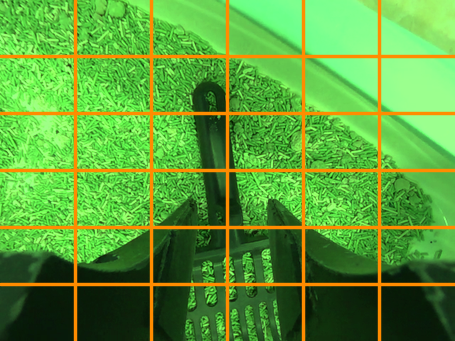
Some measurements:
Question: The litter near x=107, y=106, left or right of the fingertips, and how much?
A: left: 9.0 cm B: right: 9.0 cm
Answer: A

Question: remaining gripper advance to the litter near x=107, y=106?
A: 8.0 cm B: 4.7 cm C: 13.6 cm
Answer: A

